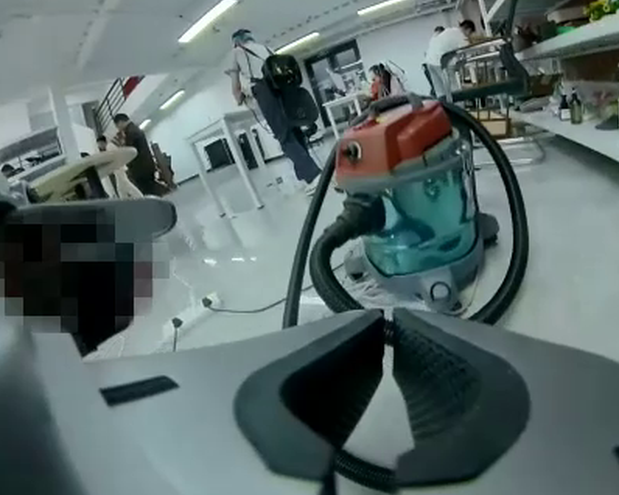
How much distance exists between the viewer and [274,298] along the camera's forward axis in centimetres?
81.5

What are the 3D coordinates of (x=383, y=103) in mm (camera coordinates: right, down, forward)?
(162, -340, 470)

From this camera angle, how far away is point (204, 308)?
0.885m

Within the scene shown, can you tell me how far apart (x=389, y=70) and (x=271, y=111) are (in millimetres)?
2777

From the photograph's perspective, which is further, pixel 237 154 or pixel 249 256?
pixel 237 154

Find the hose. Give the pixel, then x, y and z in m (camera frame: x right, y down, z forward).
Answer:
(520, 210), at (0.472, -0.062, 0.392)

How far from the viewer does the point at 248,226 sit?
1647 millimetres

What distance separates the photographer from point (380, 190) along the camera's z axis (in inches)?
15.84

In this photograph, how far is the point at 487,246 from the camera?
552 millimetres

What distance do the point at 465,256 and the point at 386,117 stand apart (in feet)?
1.152

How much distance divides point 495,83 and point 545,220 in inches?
29.12

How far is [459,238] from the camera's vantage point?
0.436 metres

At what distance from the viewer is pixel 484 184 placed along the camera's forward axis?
848 mm

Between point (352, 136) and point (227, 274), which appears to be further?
point (227, 274)

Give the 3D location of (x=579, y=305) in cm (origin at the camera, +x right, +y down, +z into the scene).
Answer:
(52.6, 16.3, 28.9)

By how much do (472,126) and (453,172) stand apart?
232mm

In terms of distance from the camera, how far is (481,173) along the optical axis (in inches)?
37.02

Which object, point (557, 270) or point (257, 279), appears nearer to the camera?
point (557, 270)

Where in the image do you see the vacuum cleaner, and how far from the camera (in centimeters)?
[414,190], 39.2 centimeters
